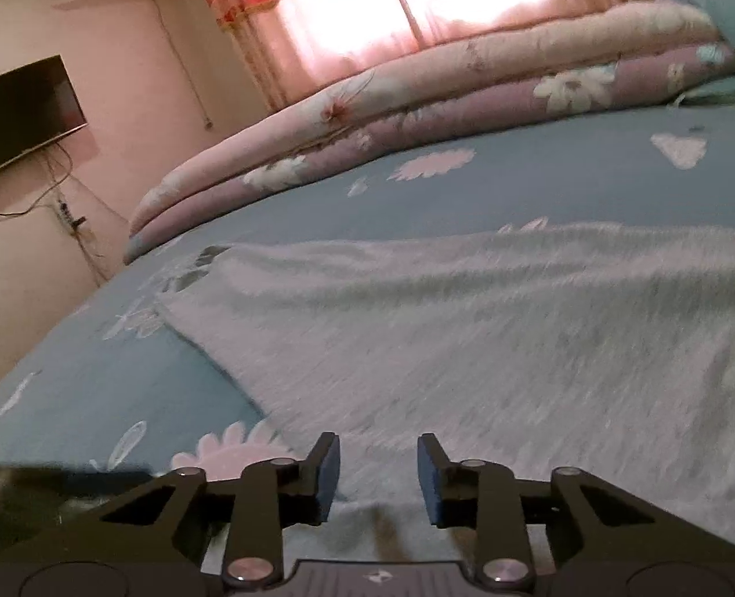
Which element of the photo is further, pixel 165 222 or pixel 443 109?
pixel 165 222

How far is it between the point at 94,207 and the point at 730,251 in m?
2.147

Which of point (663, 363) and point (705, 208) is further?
point (705, 208)

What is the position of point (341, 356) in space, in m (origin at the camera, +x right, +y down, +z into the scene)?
(-0.018, 0.040, 0.296)

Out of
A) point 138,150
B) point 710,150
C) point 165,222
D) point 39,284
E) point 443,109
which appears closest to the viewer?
point 710,150

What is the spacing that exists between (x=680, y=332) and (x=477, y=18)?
2.222 metres

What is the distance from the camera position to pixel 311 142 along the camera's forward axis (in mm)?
962

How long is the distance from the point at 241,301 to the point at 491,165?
1.224 feet

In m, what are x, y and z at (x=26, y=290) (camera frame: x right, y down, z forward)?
(-1.385, -0.073, 1.348)

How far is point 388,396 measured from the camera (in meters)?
0.240

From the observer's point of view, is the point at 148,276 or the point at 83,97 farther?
the point at 83,97

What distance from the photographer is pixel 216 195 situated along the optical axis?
3.605 feet

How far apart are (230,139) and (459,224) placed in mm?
889

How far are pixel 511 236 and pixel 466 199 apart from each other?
5.99 inches

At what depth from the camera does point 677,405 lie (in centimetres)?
14.7

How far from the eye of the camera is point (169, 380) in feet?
1.254

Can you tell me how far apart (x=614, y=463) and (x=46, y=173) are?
2115 millimetres

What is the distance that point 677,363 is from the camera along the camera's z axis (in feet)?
0.538

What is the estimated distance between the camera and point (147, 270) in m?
0.932

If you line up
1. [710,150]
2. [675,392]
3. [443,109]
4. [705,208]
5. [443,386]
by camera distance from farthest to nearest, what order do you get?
[443,109]
[710,150]
[705,208]
[443,386]
[675,392]

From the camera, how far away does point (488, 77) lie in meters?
0.738

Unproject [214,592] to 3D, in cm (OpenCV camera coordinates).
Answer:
(-2.2, 4.0, 4.6)

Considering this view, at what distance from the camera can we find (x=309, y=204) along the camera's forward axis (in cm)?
75.3
